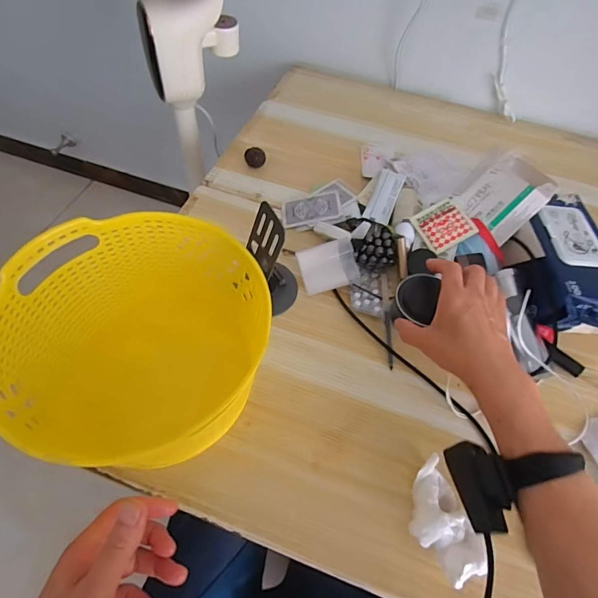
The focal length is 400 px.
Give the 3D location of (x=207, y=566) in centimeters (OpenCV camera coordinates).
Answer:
(-9.3, 27.3, 41.3)

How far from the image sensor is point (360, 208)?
22.54 inches

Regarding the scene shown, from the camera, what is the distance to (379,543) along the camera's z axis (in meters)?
0.370

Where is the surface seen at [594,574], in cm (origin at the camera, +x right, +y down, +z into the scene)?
(18.3, 17.0, 24.9)

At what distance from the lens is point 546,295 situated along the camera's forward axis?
1.523 ft

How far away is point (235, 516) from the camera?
38.3cm

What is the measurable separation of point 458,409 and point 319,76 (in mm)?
658

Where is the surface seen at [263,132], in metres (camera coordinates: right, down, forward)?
(-0.058, -0.276, 0.667)

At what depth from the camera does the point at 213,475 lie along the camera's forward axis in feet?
1.303

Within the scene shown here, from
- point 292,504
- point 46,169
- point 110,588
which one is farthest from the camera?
point 46,169

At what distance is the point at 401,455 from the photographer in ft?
1.334

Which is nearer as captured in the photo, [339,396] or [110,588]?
[110,588]

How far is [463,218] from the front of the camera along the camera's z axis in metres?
0.522

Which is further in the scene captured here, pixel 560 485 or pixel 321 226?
pixel 321 226

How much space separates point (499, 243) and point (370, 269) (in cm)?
16.8

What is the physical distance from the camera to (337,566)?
364mm

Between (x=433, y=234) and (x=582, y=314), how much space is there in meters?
0.191

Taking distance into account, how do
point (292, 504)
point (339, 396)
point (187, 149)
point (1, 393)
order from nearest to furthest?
point (1, 393)
point (292, 504)
point (339, 396)
point (187, 149)

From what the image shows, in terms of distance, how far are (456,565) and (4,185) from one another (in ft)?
4.626

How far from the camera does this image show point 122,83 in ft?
3.897

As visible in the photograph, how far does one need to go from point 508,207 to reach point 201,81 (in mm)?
494

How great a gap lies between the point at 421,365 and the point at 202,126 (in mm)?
560

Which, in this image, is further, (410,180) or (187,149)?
(187,149)
